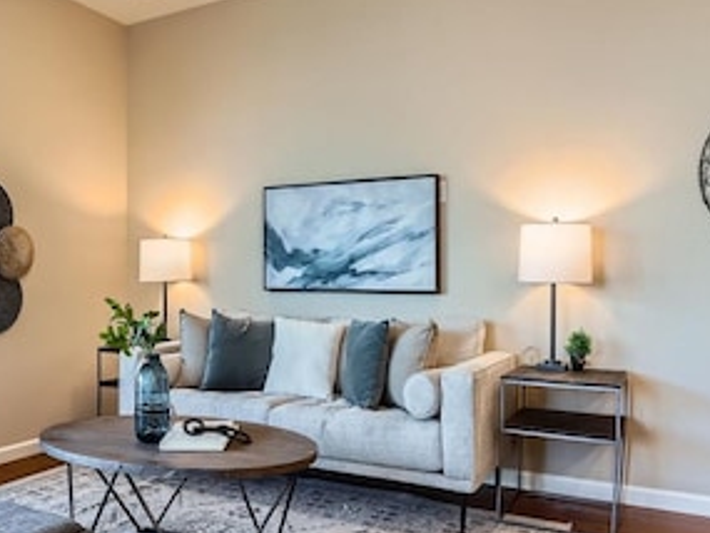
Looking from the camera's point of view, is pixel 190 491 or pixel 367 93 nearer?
pixel 190 491

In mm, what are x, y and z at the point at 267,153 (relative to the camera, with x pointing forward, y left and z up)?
(4360, 588, 753)

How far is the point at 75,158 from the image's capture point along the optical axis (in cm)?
448

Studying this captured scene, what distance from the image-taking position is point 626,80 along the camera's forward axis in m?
3.40

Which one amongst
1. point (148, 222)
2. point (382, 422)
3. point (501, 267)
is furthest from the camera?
point (148, 222)

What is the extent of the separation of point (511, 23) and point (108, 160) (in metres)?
2.93

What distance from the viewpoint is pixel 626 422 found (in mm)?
3368

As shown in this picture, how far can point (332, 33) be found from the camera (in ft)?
13.6

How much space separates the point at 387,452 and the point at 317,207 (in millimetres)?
1687

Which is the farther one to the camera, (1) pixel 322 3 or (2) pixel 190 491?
(1) pixel 322 3

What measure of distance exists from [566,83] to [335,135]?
4.55ft

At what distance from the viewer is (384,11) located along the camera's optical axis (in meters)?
3.99

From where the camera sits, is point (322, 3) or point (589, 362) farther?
point (322, 3)

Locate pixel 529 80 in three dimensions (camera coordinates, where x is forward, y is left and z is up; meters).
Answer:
(3.63, -0.93, 1.01)

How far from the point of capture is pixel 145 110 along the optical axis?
190 inches

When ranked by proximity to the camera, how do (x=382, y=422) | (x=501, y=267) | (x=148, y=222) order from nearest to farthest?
(x=382, y=422)
(x=501, y=267)
(x=148, y=222)

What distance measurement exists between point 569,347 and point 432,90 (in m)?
1.64

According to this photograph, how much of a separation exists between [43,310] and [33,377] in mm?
437

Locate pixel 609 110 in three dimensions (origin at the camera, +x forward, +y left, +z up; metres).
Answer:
(3.44, -1.29, 0.80)

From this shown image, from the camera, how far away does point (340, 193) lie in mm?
4077

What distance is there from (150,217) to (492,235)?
2532 mm

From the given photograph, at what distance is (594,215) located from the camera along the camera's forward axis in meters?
3.47

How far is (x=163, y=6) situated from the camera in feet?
15.1
